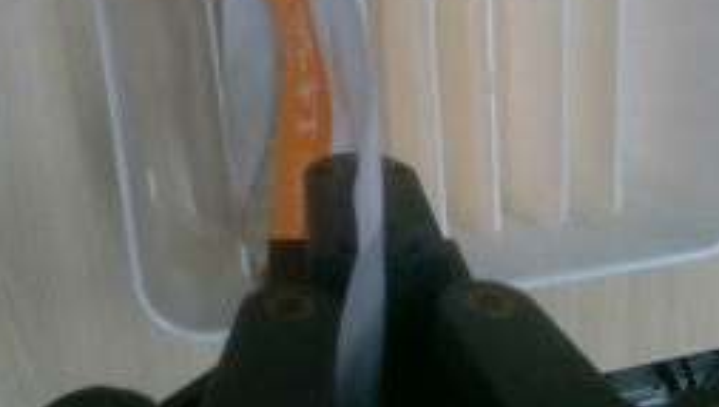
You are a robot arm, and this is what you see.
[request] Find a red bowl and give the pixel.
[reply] I don't see the red bowl anywhere in the frame.
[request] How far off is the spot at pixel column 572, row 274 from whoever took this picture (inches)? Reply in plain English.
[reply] The scene depth at the spot at pixel column 572, row 274 is 10.1 inches.
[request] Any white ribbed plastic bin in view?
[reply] Yes
